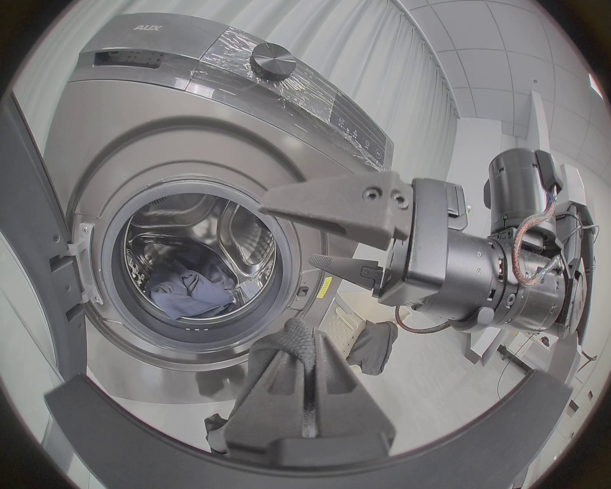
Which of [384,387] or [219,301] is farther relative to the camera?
[384,387]

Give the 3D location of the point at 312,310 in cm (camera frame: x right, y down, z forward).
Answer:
(1.6, 15.5, 36.9)

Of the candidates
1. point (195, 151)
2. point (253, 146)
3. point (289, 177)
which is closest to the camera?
point (195, 151)

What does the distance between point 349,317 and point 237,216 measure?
0.525 meters

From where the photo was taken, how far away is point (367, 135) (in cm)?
25.7

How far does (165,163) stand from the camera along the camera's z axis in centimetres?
15.0

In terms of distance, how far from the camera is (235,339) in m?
0.300

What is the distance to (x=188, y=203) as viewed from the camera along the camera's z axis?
1.279 ft

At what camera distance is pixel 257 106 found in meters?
0.164

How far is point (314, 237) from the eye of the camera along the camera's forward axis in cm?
29.8

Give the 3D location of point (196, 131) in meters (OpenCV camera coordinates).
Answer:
(-0.130, -0.134, 0.151)

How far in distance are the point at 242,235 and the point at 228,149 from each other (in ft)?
1.197

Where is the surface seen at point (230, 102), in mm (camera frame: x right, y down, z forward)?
(-89, -168, 148)

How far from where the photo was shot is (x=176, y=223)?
40.1 cm

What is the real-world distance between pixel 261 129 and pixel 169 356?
17.00 inches

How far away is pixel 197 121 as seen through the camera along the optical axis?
0.145 meters

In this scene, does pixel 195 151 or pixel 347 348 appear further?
pixel 347 348

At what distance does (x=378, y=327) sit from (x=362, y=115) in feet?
1.961

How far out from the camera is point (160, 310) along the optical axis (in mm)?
263

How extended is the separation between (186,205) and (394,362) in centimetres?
124.7

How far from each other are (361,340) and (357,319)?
7.6 cm

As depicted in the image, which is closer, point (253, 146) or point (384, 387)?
point (253, 146)

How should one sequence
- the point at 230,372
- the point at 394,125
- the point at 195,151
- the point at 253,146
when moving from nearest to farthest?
the point at 195,151
the point at 253,146
the point at 230,372
the point at 394,125
